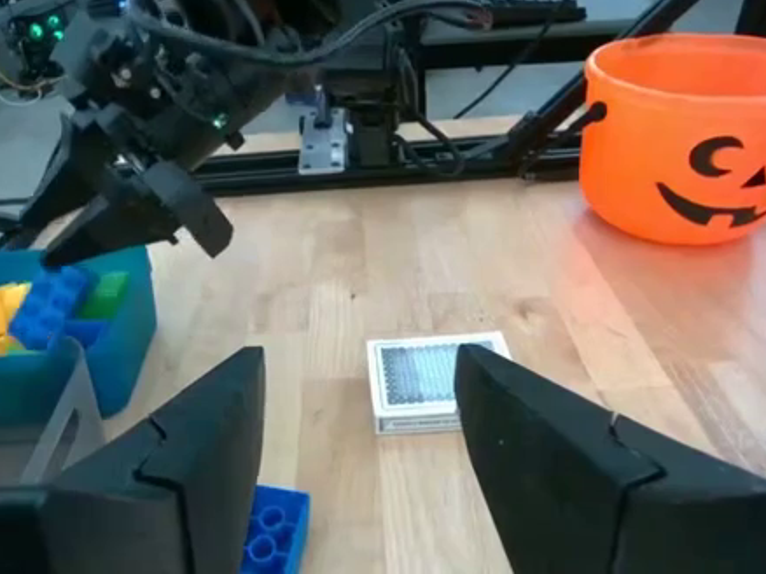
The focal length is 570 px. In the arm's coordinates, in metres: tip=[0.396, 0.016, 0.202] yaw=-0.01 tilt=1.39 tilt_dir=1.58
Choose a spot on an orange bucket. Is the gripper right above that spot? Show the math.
Orange bucket: at (721, 102)
Going straight down, the gripper lands: below the picture
Gap right in the picture ≈ 0.266 m
Gap up in the picture ≈ 0.299 m
Picture right, in the arm's axes = (cos(yaw), sin(yaw)) = (cos(-0.01), sin(-0.01)) = (1.000, -0.010)
Picture up, in the arm's axes = (-sin(yaw), cos(yaw)) = (0.010, 1.000)
Move = gap right * picture right + gap up * picture up = 0.266 * (1.000, -0.010) + 0.299 * (0.010, 1.000) = (0.269, 0.296) m
Goal = tip + move = (0.396, 0.016) + (0.269, 0.296) = (0.665, 0.312) m
Distance to move = sqrt(0.269^2 + 0.296^2) = 0.400 m
Lined up (within 0.02 m)? 0.400 >= 0.02, so no
